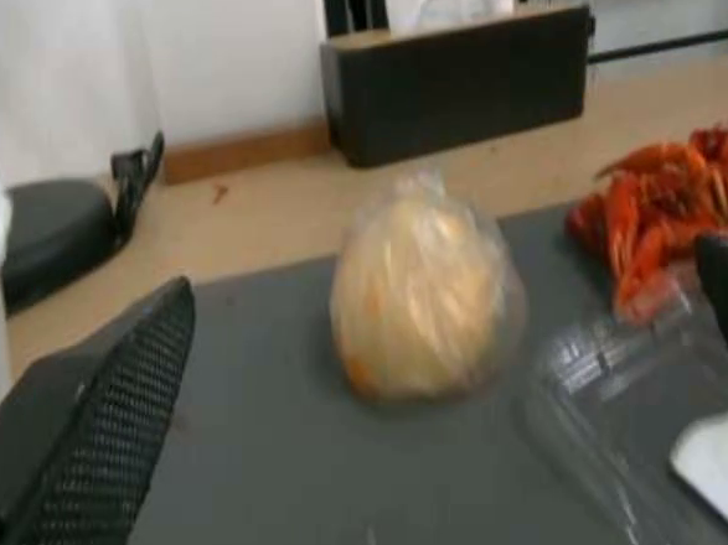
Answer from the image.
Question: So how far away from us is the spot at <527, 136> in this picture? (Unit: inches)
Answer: Around 20.1 in.

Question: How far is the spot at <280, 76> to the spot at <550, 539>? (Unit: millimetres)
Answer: Best guess: 415 mm.

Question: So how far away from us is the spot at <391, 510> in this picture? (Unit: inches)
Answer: About 8.7 in.

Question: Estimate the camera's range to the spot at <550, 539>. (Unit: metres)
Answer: 0.201 m or so.

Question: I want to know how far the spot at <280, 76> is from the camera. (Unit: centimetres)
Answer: That's 53.8 cm.

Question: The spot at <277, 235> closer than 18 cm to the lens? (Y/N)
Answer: N

